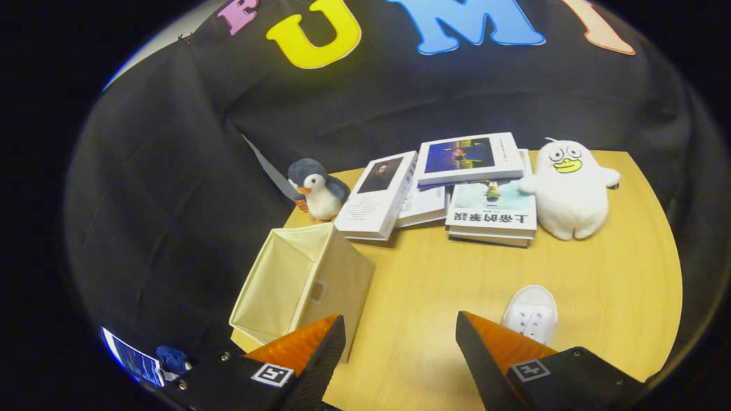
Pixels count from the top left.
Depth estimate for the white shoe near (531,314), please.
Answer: Roughly 0.229 metres.
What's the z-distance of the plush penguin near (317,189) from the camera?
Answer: The camera is 0.618 metres from the plush penguin near (317,189).
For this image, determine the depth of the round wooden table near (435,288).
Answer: I'd say 0.398 metres.
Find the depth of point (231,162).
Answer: Estimated at 1.059 metres.
